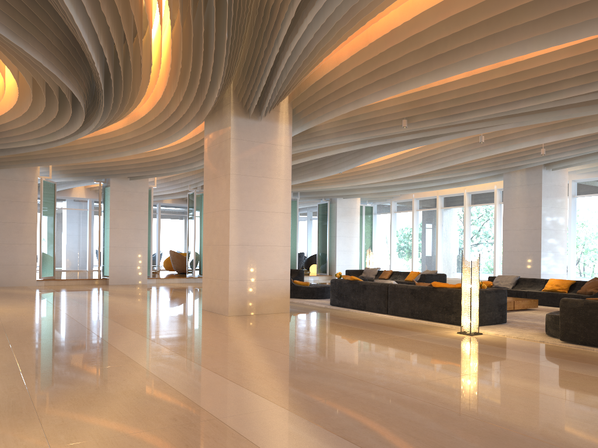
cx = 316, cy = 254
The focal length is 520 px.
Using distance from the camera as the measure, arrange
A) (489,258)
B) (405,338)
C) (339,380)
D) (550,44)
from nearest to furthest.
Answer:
(339,380) → (550,44) → (405,338) → (489,258)

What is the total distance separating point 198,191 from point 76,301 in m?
8.57

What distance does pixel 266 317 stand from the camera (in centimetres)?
897

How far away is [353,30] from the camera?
6.56m

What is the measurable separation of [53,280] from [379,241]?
13.6 metres

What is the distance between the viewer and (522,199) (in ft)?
48.1

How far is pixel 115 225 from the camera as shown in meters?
17.2

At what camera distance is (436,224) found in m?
20.7

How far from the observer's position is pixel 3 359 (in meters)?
5.25

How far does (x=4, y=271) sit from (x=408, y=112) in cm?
1310

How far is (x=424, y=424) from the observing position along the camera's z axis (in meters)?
3.41

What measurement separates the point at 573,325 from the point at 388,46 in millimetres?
4299

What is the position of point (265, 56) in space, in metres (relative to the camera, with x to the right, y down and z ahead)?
(-0.68, -2.60, 6.82)

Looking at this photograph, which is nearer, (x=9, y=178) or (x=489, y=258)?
(x=9, y=178)

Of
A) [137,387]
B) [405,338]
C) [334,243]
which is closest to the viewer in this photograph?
[137,387]

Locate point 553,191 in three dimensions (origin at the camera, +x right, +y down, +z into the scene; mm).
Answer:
(6597, -1755, 14453)

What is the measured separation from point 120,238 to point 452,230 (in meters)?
12.2

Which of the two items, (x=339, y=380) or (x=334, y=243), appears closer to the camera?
(x=339, y=380)

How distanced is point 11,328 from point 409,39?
679 cm

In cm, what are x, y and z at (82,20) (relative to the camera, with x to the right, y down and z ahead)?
(-259, -258, 573)

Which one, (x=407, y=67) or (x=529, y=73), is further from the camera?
(x=529, y=73)

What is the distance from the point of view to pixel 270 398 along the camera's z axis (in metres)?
3.97

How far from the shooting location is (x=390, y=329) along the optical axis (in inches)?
305
